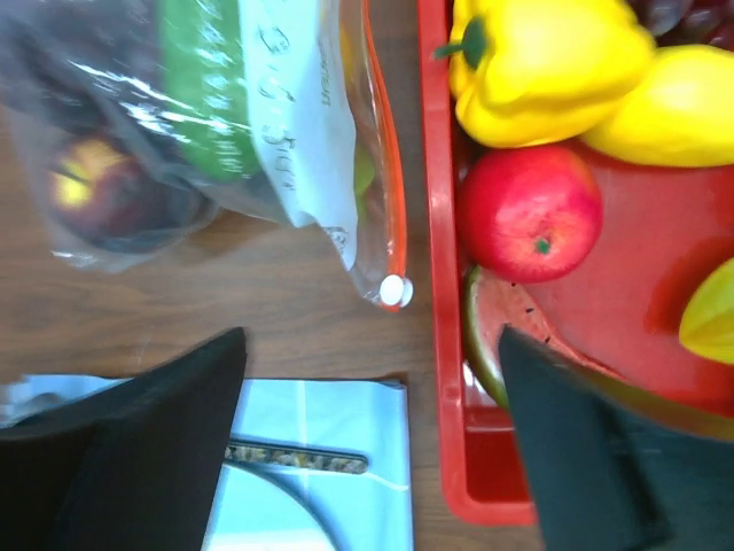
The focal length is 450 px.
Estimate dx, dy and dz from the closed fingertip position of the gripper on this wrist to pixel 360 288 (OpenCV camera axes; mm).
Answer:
(-7, -15, 94)

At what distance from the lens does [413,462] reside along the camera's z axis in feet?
1.065

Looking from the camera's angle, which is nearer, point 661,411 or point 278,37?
point 661,411

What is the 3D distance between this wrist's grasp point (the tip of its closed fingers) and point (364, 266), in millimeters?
90

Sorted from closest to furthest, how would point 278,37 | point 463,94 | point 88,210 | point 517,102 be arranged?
point 278,37, point 517,102, point 463,94, point 88,210

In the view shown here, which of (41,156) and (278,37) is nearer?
(278,37)

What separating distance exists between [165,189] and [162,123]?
52 mm

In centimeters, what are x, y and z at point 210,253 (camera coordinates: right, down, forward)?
(-11.9, -2.1, 32.4)

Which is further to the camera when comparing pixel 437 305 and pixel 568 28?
pixel 437 305

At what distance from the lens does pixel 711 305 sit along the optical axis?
25.7 centimetres

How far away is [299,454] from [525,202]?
0.231 m

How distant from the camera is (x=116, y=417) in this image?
0.250 ft

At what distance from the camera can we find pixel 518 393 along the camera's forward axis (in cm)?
13.1

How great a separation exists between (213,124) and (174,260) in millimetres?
178

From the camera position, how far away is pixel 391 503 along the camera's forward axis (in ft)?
1.050

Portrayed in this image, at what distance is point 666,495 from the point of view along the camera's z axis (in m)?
0.065

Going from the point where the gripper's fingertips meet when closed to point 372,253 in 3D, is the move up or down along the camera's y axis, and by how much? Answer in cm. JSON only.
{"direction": "up", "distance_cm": 3.3}

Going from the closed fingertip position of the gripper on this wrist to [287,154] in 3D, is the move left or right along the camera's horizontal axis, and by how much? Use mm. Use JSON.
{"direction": "left", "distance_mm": 34}

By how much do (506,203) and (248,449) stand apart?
246 millimetres

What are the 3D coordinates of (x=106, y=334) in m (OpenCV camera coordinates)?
(-0.205, 0.039, 0.339)

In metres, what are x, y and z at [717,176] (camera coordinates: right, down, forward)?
(0.217, -0.067, 0.283)

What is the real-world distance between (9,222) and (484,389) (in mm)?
367

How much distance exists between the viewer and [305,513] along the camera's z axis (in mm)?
327

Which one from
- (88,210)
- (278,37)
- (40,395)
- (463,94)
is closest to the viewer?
(278,37)

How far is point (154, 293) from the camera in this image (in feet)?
1.088

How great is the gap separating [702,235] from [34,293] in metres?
0.476

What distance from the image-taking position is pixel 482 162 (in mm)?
243
